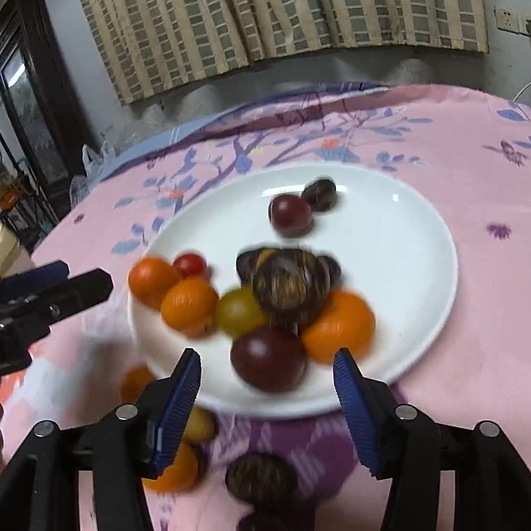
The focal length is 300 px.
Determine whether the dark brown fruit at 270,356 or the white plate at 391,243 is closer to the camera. That would be the dark brown fruit.
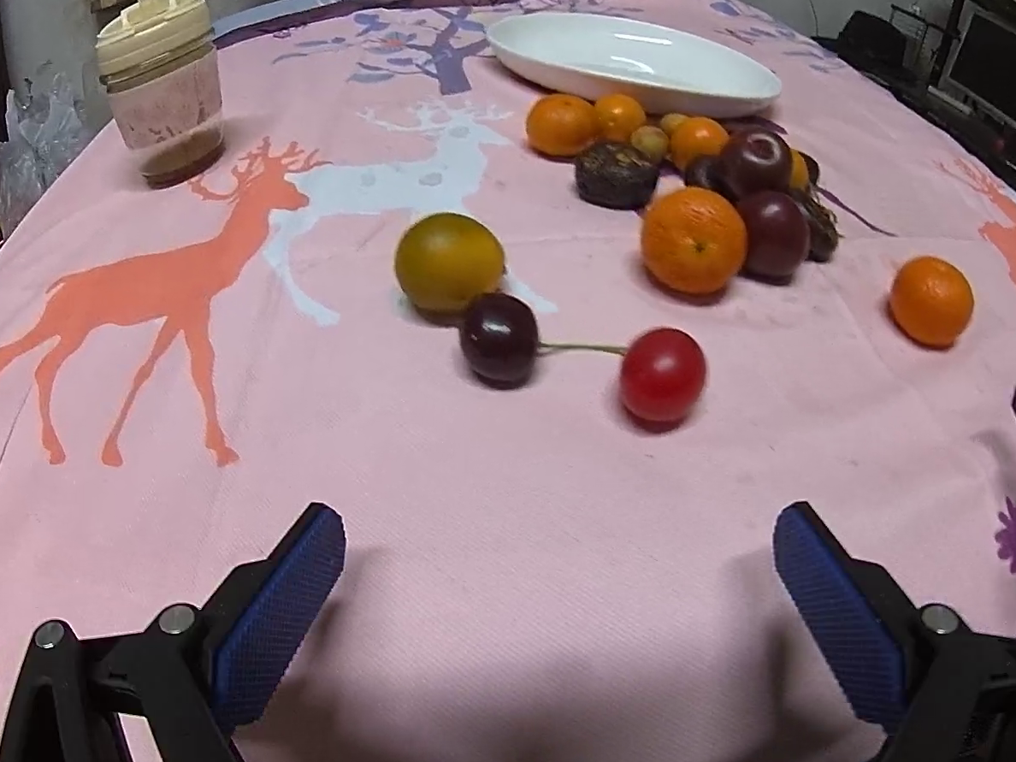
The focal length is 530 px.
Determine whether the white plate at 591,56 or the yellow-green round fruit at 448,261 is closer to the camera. That would be the yellow-green round fruit.
